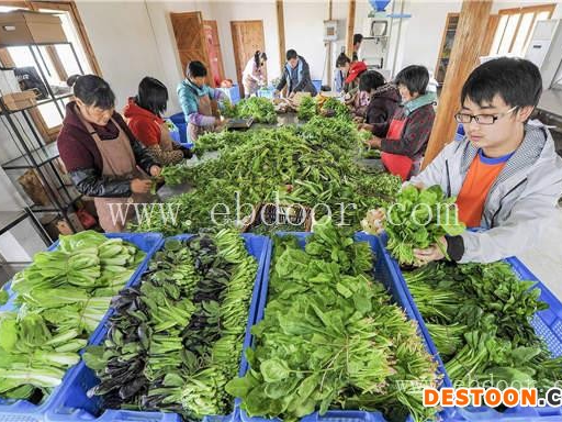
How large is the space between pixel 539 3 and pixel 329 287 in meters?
11.8

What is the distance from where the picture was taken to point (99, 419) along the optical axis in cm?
114

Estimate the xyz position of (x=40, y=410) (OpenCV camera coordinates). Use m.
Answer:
(-0.99, 0.82, 1.14)

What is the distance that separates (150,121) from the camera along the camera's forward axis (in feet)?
10.8

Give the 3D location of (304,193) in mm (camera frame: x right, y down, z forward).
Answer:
(196, -141, 2284)

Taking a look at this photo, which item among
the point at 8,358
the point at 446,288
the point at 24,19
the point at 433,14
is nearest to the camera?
the point at 8,358

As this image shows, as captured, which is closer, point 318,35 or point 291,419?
point 291,419

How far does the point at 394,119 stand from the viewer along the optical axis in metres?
3.57

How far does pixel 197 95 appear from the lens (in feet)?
14.2

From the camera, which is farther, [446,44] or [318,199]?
[446,44]

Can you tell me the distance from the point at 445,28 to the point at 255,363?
13.9m

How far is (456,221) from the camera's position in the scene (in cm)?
130

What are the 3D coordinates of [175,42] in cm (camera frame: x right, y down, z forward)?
(-331, -528, 868)

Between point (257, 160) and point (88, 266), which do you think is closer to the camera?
point (88, 266)

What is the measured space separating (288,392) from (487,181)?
1588 millimetres

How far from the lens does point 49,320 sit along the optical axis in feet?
4.48

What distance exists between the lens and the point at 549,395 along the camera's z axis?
1.13 meters

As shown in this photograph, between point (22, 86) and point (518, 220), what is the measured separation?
5044 mm

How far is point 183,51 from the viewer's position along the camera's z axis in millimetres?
8744

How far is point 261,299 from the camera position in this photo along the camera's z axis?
1.49 meters

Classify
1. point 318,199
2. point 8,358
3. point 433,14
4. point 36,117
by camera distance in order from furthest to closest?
point 433,14 → point 36,117 → point 318,199 → point 8,358

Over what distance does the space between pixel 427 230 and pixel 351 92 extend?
513cm

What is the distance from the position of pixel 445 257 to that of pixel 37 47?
16.9ft
